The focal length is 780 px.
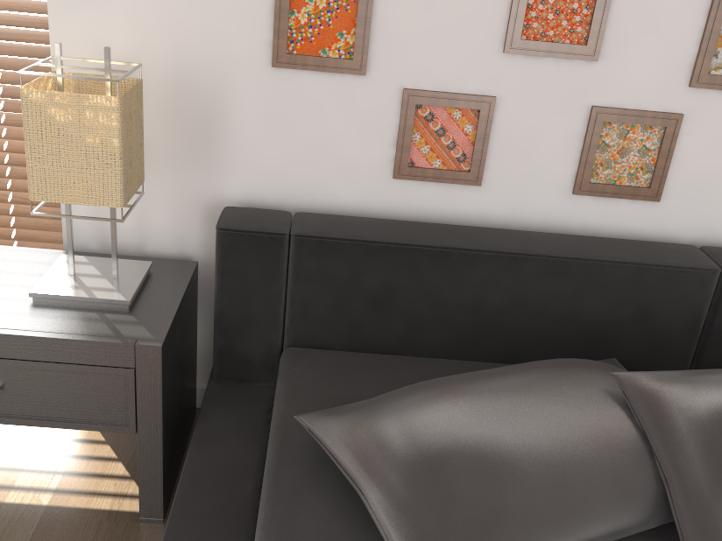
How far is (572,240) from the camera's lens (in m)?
1.71

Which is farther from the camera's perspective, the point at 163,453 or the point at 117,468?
the point at 117,468

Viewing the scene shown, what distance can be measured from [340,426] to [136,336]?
0.43 meters

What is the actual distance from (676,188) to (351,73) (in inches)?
30.8

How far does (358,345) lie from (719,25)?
39.6 inches

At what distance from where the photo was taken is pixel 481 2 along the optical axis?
162 cm

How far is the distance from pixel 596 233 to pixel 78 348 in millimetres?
1168

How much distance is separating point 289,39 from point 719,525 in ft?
3.93

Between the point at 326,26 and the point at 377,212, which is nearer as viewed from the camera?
the point at 326,26

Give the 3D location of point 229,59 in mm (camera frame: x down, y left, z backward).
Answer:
(-448, 279, -1646)

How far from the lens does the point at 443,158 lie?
1.74m

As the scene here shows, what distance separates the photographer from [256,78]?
5.46ft

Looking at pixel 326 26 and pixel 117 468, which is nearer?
pixel 326 26

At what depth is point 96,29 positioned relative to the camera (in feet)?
5.30

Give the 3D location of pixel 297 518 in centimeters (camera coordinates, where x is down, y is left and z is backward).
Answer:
(39, 10, -121)

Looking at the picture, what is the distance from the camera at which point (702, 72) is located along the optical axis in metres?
1.67

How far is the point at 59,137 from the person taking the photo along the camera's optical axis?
1403mm

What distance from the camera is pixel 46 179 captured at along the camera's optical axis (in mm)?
1435

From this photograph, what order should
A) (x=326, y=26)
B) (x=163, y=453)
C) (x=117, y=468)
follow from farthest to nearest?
(x=117, y=468)
(x=326, y=26)
(x=163, y=453)

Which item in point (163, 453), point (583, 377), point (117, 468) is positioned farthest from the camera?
point (117, 468)

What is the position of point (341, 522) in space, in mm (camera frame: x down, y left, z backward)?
(394, 31, -1208)

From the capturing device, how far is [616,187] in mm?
1774

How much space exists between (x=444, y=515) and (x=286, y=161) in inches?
35.6
